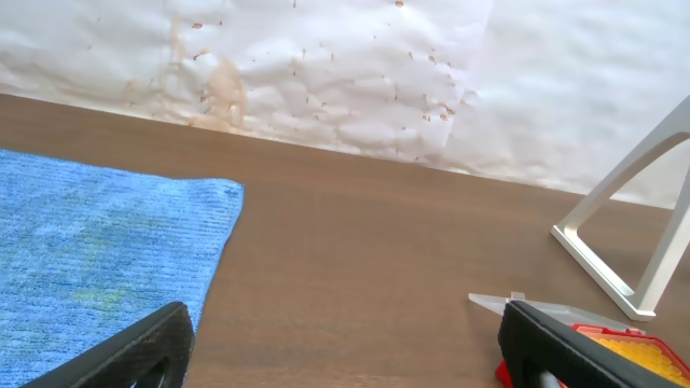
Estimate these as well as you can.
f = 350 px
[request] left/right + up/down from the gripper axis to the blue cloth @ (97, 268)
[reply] left: 21.8 centimetres, down: 11.6 centimetres
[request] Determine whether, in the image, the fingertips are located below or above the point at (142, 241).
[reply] below
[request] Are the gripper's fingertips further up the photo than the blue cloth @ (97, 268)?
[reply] nope
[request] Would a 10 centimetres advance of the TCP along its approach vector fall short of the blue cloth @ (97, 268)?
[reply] yep
